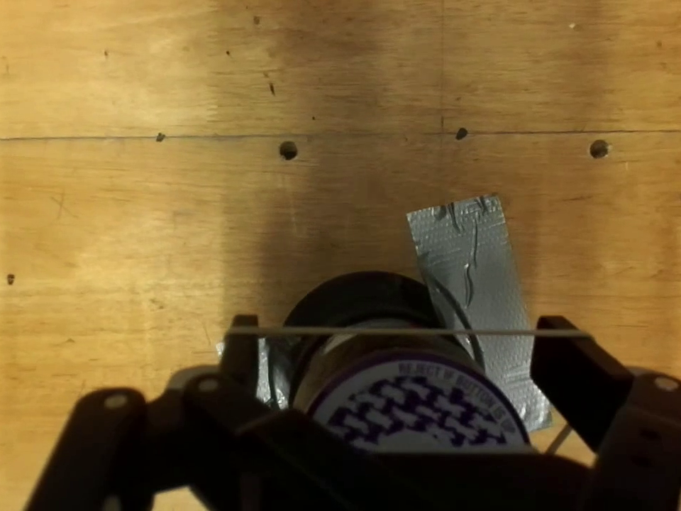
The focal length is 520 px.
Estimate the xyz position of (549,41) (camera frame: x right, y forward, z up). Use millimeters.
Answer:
(104, 272, 108)

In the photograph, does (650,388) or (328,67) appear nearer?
(650,388)

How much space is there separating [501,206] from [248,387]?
19.3 cm

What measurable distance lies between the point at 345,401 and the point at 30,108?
0.24m

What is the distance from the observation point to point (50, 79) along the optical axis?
26.8 cm

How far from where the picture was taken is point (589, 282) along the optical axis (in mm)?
280

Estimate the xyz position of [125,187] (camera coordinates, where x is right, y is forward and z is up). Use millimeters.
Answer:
(-116, 272, 37)

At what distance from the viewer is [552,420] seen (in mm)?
283

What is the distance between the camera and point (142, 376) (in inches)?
10.94

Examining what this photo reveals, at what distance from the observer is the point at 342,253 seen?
277 mm

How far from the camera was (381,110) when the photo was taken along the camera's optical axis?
0.893 ft

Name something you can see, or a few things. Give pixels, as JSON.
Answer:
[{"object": "thin pale rubber band", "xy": [354, 331]}]

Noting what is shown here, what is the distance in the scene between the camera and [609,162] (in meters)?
0.28

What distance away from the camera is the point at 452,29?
27.1cm

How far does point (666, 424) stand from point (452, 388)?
63 millimetres

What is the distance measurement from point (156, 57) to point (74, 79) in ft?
0.15

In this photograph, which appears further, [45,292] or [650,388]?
[45,292]

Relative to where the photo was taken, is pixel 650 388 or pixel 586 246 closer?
pixel 650 388
